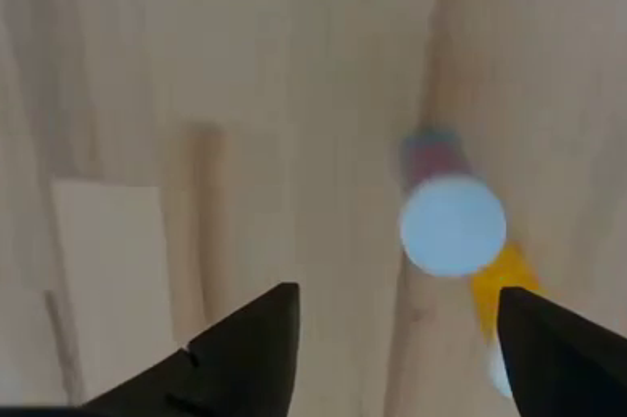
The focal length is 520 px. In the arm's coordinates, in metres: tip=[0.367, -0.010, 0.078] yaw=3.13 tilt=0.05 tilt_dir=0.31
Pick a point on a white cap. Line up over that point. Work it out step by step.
White cap: at (452, 213)
Spot straight below the gripper: (407, 269)
Offset right in the picture: about 0.011 m
Offset up in the picture: about 0.015 m
Picture right, in the arm's axes = (cos(yaw), sin(yaw)) = (cos(3.13), sin(3.13)) = (-1.000, 0.012)
Picture up, in the arm's axes = (-sin(yaw), cos(yaw)) = (-0.012, -1.000)
Move = offset right * picture right + offset up * picture up = 0.011 * (-1.000, 0.012) + 0.015 * (-0.012, -1.000) = (-0.011, -0.015) m
Goal = tip + move = (0.367, -0.010) + (-0.011, -0.015) = (0.356, -0.025) m
Length of the move = sqrt((-0.011)^2 + (-0.015)^2) = 0.019 m
Lined up before moving (within 0.02 m)? 0.019 < 0.02, so yes
